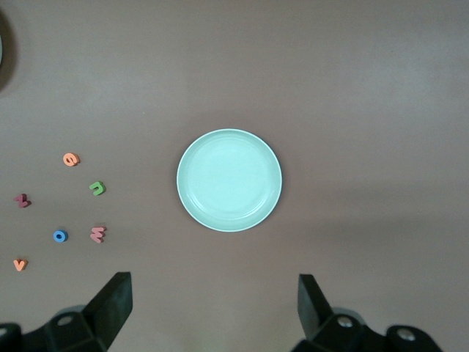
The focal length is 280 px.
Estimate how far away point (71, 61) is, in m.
0.529
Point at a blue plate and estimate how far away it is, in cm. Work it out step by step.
Pixel: (229, 170)
Edges: (176, 180), (281, 180)
Apparent span = 281 - 176 = 105 px
Actual span: about 19.9 cm
Distance from the camera = focal length * actual span / apparent span = 280 * 19.9 / 105 = 53.1 cm
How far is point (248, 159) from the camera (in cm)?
54.7
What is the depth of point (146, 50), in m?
0.522
